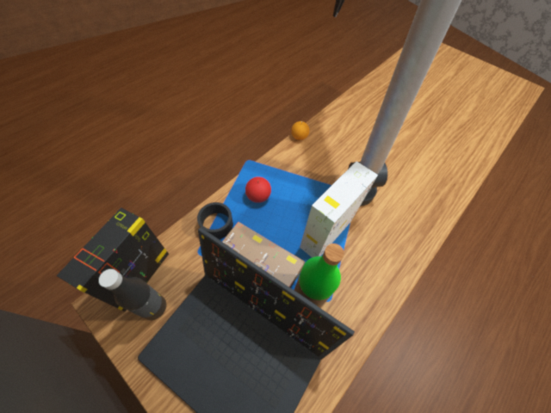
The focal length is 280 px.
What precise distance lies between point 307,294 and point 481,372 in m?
1.15

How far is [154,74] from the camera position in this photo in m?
2.12

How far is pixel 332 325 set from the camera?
47.5 centimetres

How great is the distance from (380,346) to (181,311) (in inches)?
37.20

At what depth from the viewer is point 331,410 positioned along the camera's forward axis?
57.8 cm

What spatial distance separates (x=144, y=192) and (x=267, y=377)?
1.29 metres

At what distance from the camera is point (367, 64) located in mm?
2306

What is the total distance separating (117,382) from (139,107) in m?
1.72

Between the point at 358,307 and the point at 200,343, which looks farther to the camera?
the point at 358,307

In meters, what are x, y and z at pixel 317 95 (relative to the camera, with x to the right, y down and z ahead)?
(0.308, -0.815, 2.067)

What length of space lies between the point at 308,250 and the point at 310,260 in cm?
20.2

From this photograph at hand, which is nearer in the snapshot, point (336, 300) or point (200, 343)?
point (200, 343)

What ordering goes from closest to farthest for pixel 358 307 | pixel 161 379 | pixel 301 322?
1. pixel 301 322
2. pixel 161 379
3. pixel 358 307

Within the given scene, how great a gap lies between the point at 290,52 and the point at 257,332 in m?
2.32

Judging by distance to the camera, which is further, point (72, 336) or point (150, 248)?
point (72, 336)

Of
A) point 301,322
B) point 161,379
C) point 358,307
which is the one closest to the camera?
point 301,322

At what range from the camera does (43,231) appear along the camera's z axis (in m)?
1.42

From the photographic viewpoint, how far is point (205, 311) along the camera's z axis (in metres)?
0.66

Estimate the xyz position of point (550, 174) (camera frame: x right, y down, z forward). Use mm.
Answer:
(1733, -203, 1768)

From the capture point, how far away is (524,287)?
1.38 meters

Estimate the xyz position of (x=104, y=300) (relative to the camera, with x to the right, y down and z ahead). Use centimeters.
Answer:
(-34.7, 19.1, 57.0)

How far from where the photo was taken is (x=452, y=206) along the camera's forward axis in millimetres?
854

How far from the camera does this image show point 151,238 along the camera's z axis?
63.0 cm
